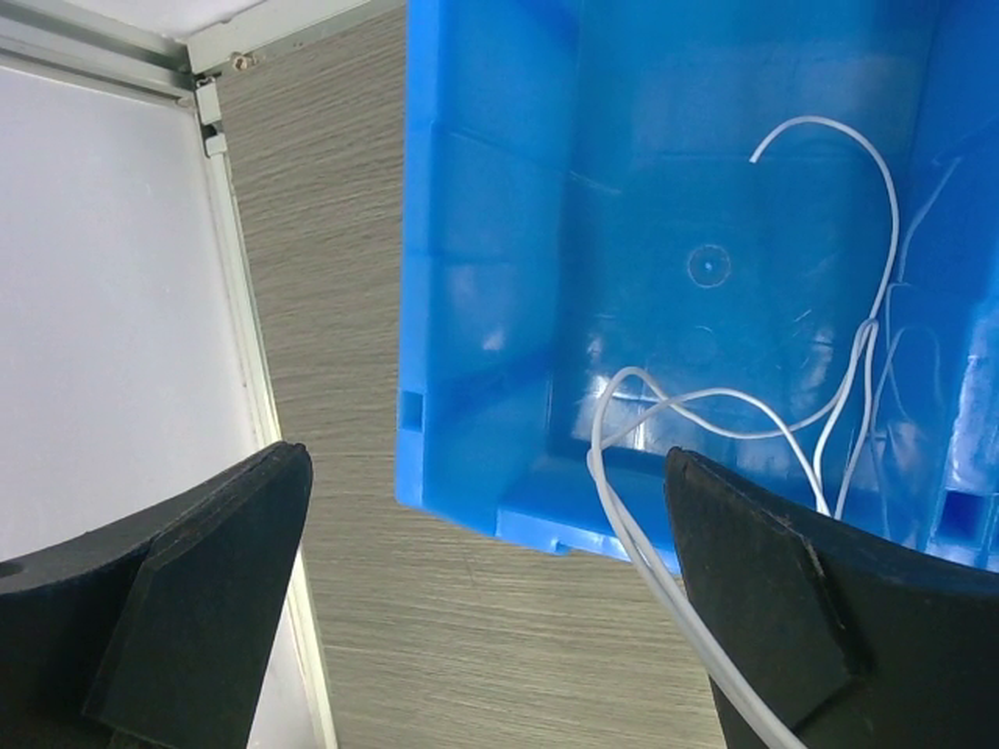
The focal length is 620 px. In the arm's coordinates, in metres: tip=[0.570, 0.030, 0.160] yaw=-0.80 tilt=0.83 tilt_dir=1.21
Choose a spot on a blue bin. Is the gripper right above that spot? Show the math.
Blue bin: at (595, 230)
Going straight down, the gripper lands at: (617, 378)
Error right in the picture ≈ -0.011 m
Error up in the picture ≈ 0.063 m
Picture right, in the arm's axes = (cos(yaw), sin(yaw)) = (cos(-0.80), sin(-0.80)) = (0.697, -0.717)
Picture up, in the arm's axes = (-sin(yaw), cos(yaw)) = (0.717, 0.697)
Move = error right * picture right + error up * picture up = -0.011 * (0.697, -0.717) + 0.063 * (0.717, 0.697) = (0.038, 0.052) m
Target = tip + move = (0.570, 0.030) + (0.038, 0.052) = (0.608, 0.082) m
Length of the move = sqrt(0.038^2 + 0.052^2) = 0.064 m
Lined up (within 0.02 m)? 0.064 >= 0.02, so no
